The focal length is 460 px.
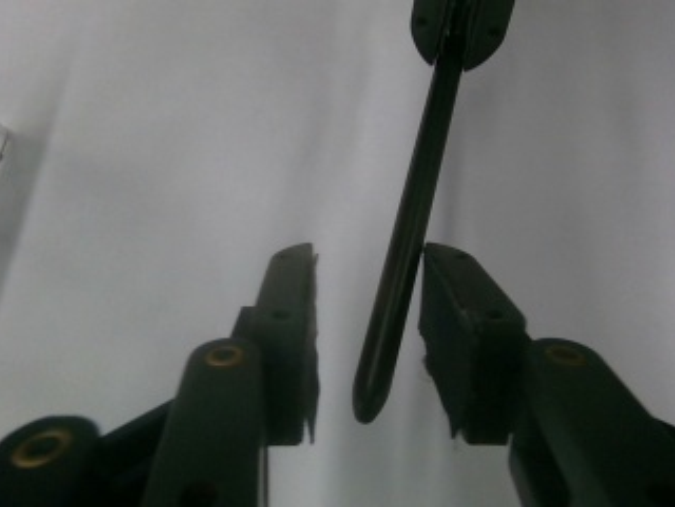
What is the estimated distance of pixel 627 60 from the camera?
0.640ft

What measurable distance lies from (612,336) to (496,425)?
4.22 inches

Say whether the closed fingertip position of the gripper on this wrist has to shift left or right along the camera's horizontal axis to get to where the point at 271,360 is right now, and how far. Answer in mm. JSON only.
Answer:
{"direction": "left", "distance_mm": 18}

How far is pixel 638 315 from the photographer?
0.533 feet

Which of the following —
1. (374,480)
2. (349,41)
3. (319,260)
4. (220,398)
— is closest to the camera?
(220,398)

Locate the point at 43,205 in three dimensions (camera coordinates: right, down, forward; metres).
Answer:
(-0.117, -0.019, 0.177)

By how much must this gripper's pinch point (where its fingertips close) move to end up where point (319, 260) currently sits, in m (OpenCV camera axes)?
(-0.014, -0.004, 0.056)

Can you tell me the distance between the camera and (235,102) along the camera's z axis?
190mm

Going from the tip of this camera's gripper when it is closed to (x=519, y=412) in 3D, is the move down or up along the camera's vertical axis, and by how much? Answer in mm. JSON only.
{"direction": "down", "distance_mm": 19}

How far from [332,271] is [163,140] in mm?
89

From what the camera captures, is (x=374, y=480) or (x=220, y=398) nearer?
(x=220, y=398)

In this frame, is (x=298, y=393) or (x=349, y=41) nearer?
(x=298, y=393)

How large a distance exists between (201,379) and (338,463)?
10.0 cm

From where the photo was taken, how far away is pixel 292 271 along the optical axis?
9.3 centimetres

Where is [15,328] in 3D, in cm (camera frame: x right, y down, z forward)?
(-11.8, 2.7, 16.2)

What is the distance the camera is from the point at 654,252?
169mm

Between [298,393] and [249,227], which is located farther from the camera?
[249,227]

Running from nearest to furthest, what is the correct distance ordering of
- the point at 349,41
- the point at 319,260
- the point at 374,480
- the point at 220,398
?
1. the point at 220,398
2. the point at 374,480
3. the point at 319,260
4. the point at 349,41

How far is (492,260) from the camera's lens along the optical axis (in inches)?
6.63

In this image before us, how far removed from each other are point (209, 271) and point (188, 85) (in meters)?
0.084

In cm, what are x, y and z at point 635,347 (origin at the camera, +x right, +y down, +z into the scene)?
(10.2, 3.2, 15.9)

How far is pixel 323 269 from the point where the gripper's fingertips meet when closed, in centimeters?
5.7

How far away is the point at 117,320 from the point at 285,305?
0.109 m

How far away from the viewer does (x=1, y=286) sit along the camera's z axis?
0.167 meters

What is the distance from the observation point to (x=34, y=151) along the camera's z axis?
0.605ft

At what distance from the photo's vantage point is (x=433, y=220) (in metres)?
0.173

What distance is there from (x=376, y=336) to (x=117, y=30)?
19.3cm
